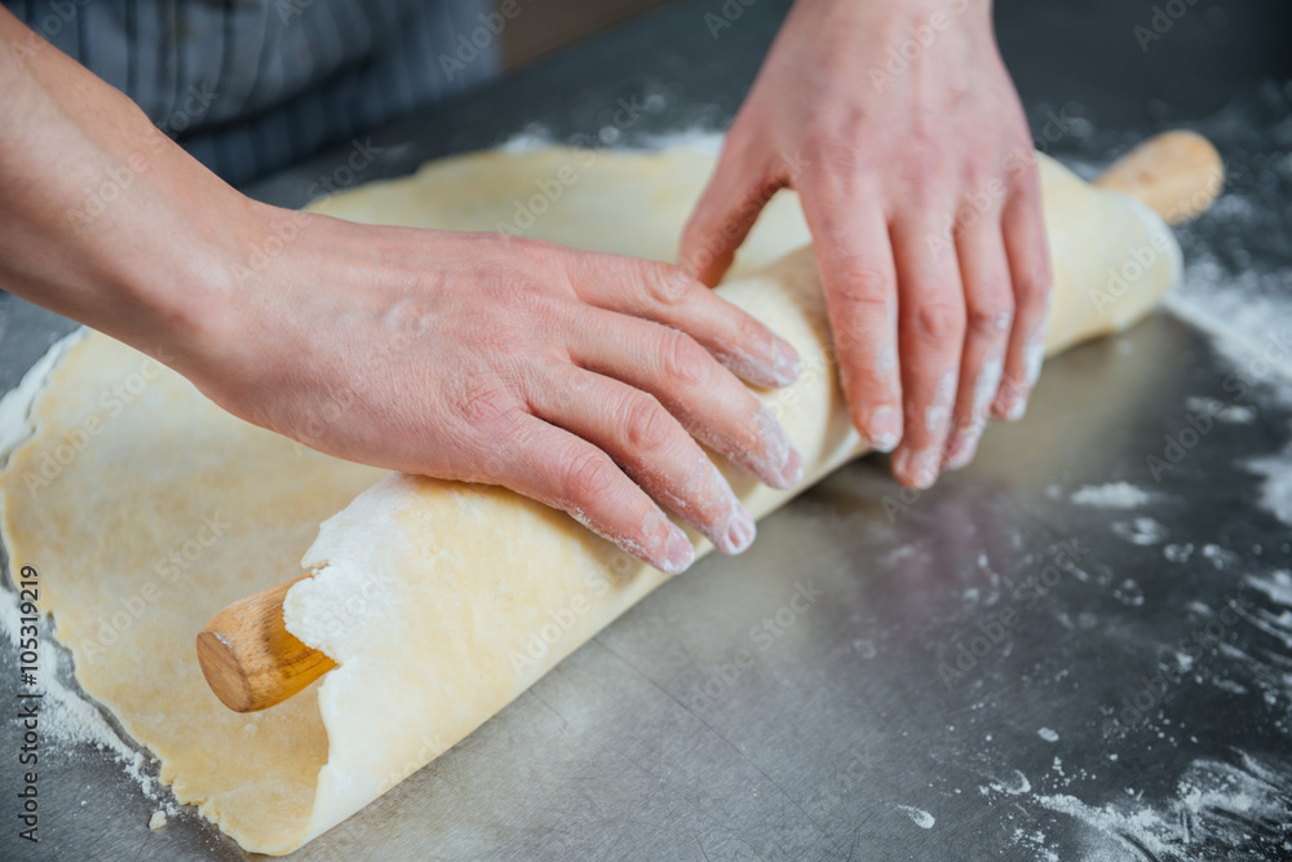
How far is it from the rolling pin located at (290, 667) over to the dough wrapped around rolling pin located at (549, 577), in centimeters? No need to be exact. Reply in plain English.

My estimate is 9 cm.

